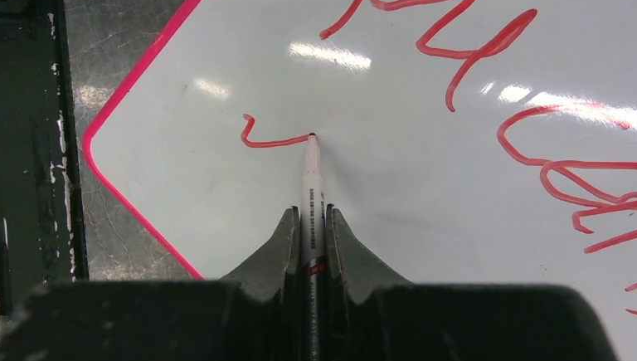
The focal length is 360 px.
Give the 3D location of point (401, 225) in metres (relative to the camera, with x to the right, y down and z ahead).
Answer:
(0.045, 0.024, 0.196)

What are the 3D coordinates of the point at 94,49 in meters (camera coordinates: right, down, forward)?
(-0.164, -0.096, 0.259)

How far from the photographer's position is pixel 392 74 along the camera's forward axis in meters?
0.162

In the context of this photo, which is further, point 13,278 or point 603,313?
point 13,278

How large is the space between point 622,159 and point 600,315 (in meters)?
0.089

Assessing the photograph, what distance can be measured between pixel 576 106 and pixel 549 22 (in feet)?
0.122

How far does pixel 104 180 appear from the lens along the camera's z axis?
0.236 m

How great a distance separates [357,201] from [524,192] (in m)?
0.082

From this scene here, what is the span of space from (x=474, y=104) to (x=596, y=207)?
0.076 m

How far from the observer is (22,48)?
0.246 meters

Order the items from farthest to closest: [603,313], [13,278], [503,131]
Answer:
[13,278], [603,313], [503,131]

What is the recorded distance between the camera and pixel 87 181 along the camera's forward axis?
0.855 ft

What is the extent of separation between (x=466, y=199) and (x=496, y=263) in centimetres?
4.2

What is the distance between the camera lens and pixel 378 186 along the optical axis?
18.9cm

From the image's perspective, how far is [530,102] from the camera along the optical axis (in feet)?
0.502

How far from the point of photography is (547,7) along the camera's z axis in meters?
0.137

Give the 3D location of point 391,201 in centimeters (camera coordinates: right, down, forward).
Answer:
(3.9, 1.1, 19.1)

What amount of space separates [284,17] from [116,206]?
0.194m

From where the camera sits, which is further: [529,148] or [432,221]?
[432,221]

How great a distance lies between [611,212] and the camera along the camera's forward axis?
16.4cm

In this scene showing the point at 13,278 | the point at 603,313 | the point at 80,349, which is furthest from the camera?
the point at 13,278

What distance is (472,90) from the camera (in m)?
0.157

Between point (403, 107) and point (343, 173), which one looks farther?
point (343, 173)
